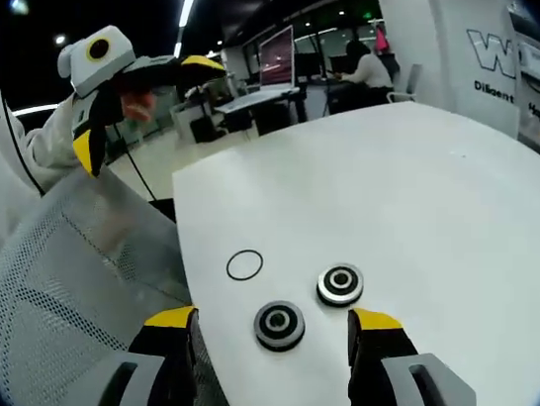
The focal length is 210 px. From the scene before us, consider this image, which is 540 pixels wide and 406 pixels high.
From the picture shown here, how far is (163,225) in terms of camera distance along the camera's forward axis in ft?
1.051

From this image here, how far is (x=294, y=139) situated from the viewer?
1.759 ft

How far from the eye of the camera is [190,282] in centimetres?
22.1

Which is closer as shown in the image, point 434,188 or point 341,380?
point 341,380

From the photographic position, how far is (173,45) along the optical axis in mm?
3346

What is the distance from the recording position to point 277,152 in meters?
0.479

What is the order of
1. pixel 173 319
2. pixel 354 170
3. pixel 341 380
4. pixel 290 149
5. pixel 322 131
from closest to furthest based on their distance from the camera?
pixel 173 319 < pixel 341 380 < pixel 354 170 < pixel 290 149 < pixel 322 131

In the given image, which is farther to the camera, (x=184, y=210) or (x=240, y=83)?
(x=240, y=83)

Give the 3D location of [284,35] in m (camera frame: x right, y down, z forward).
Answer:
(0.047, -0.594, 0.562)

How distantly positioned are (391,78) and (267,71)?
1.993 metres

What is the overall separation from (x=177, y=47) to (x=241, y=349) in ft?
17.653

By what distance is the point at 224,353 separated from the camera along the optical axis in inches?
5.79

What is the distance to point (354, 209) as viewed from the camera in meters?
0.268

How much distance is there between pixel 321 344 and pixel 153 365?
0.138m

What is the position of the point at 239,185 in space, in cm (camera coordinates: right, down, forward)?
(-5.6, -3.2, 38.5)

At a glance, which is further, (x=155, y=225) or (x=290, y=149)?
(x=290, y=149)

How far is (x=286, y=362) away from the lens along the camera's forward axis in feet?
0.435

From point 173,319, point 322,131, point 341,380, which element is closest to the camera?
point 173,319

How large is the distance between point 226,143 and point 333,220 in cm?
304.1

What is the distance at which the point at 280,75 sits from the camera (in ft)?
2.210

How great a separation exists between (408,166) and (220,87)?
13.145ft

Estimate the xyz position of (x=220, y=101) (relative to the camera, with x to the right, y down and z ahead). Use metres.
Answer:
(-0.218, -0.440, 0.814)

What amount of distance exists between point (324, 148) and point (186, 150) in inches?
131.98
